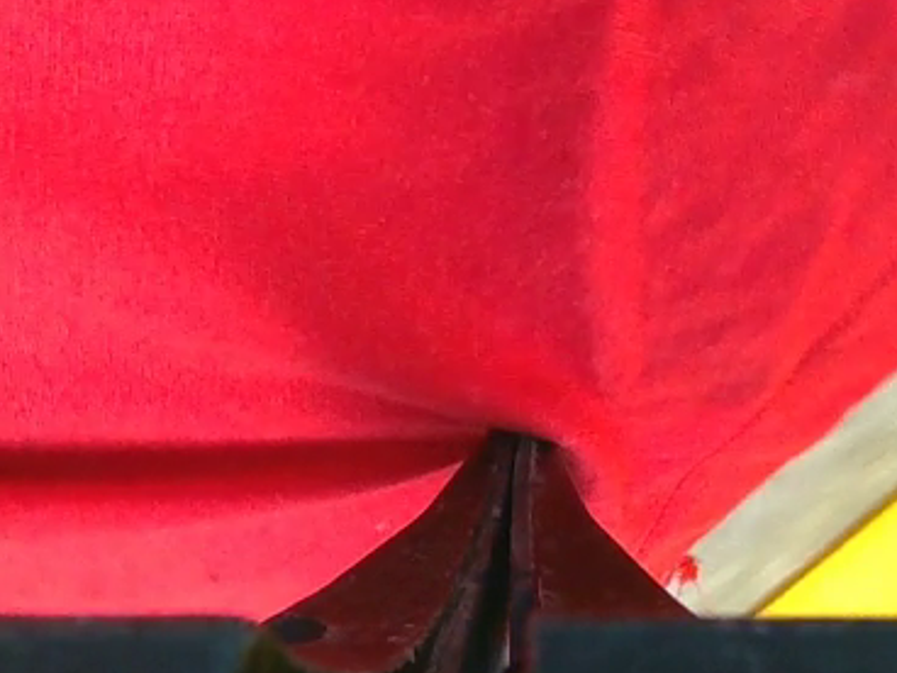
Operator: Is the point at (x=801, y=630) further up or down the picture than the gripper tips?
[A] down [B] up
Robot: A
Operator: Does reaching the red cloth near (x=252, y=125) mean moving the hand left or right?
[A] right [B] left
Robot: B
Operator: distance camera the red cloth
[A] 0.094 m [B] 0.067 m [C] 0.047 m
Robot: A
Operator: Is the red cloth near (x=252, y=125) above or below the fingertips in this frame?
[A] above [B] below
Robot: A
